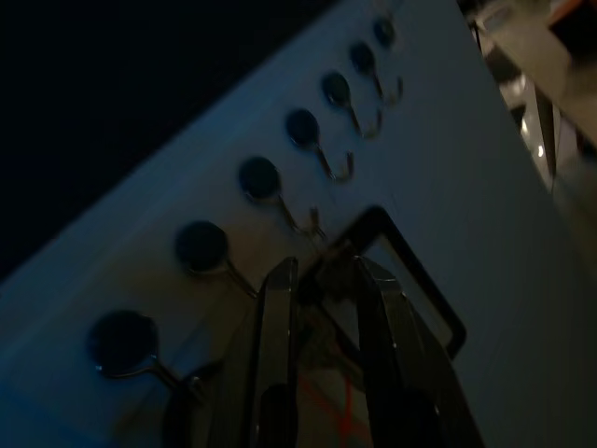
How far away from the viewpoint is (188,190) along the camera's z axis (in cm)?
13.5

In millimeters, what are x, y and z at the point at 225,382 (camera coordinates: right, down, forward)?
(-14, 30, 72)

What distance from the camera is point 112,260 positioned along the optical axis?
118 mm

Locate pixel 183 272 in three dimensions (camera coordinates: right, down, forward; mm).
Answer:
(-39, 16, 127)

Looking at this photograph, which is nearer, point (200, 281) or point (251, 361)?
point (251, 361)

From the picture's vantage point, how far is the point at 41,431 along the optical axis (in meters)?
0.097

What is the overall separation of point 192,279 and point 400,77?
0.542ft

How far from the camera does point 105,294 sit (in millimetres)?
109

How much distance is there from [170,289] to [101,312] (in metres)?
0.020

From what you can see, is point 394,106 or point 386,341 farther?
point 394,106

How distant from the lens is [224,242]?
13.6 centimetres

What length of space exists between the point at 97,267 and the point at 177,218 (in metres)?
0.029

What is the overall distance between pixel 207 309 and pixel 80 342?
0.037 metres

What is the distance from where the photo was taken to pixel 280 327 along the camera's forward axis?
0.082 metres

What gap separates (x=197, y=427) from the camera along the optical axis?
0.358ft

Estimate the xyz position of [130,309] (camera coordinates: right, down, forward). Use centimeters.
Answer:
(-4.8, 2.4, 10.7)

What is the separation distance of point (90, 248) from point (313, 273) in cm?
7.3

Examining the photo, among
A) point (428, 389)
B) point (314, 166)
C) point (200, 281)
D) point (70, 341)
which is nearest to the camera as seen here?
point (428, 389)

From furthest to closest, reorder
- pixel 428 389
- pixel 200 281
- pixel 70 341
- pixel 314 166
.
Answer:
pixel 314 166
pixel 200 281
pixel 70 341
pixel 428 389

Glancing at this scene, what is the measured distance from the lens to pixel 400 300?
0.088 meters

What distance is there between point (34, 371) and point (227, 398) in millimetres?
64

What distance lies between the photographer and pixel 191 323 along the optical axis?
117mm

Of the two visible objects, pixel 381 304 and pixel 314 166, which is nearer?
pixel 381 304
